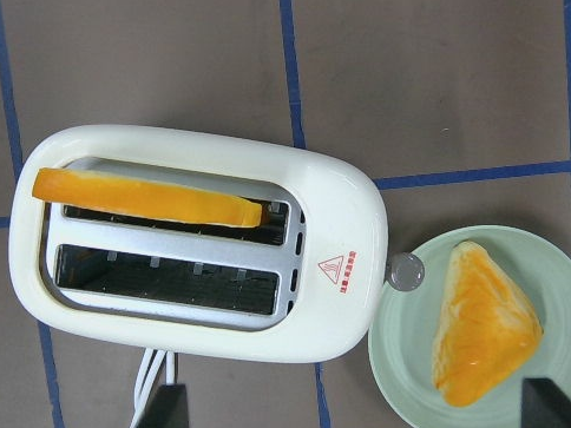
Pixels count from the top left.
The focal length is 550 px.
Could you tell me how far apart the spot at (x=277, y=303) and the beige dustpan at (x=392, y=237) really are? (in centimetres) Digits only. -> Not in the image
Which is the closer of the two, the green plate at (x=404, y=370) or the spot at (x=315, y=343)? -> spot at (x=315, y=343)
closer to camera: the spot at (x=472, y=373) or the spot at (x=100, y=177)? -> spot at (x=100, y=177)
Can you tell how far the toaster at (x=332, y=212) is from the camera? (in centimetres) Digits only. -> 31.5
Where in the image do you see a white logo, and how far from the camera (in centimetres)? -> Not in the image
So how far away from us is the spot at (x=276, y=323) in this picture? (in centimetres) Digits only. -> 32.6
